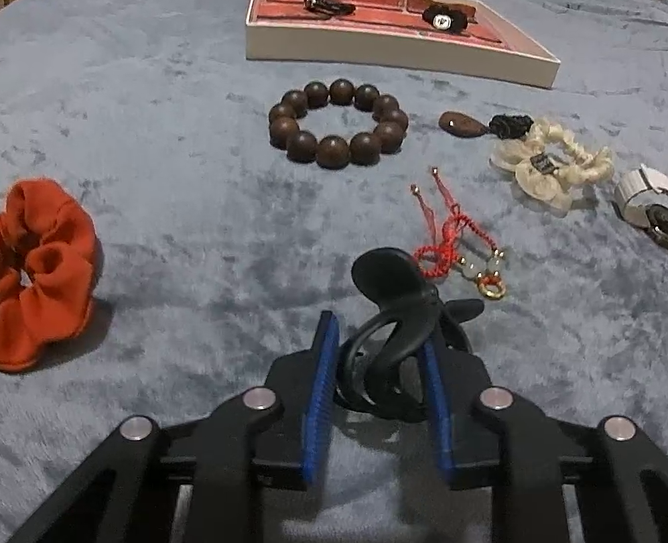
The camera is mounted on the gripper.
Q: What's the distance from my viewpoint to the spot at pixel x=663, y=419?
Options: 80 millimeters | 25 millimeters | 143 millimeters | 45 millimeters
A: 143 millimeters
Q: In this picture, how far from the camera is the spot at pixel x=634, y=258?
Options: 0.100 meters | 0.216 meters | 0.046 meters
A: 0.216 meters
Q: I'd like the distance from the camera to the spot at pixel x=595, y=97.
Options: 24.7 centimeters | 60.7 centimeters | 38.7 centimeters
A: 38.7 centimeters
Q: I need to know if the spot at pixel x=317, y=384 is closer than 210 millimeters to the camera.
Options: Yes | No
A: Yes
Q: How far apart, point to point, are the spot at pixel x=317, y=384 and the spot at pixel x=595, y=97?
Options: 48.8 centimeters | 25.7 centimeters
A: 48.8 centimeters
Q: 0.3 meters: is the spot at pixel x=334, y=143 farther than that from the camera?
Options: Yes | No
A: No
